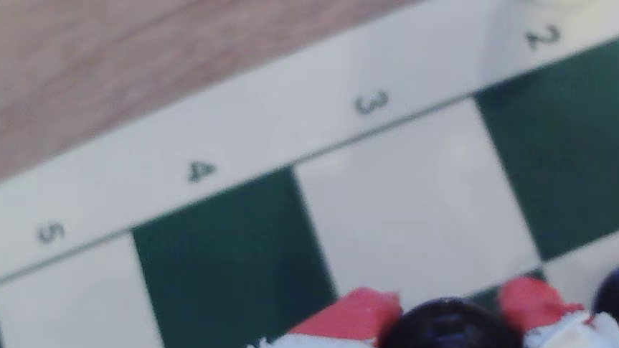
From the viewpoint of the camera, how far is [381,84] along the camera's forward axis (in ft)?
0.58

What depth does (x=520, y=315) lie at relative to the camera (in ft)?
0.38

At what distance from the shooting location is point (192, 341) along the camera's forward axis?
0.17 m

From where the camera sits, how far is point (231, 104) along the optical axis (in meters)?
0.18

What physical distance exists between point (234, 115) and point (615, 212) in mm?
79

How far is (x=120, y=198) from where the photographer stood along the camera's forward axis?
18.3 cm

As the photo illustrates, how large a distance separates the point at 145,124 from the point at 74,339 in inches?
1.92

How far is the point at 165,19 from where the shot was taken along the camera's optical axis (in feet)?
0.64

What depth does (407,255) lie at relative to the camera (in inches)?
6.55

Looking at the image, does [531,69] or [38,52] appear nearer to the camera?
[531,69]

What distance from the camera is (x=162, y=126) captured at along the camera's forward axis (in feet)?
0.61

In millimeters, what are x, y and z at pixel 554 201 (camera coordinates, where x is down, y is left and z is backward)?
(6, -46, -163)

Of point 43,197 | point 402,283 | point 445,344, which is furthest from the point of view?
point 43,197

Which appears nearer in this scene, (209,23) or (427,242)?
(427,242)

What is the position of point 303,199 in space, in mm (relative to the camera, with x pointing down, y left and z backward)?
(5, 1, -174)

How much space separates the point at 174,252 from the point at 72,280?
24mm

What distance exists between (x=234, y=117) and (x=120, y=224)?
33 mm

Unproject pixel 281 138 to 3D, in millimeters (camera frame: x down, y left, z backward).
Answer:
(-7, 6, -179)

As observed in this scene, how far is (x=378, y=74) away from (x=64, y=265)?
0.08m

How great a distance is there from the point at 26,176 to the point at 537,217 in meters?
0.11

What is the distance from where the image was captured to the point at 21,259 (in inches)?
7.22

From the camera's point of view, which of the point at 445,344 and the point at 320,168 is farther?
the point at 320,168

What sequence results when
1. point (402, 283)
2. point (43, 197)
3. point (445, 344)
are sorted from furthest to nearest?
1. point (43, 197)
2. point (402, 283)
3. point (445, 344)
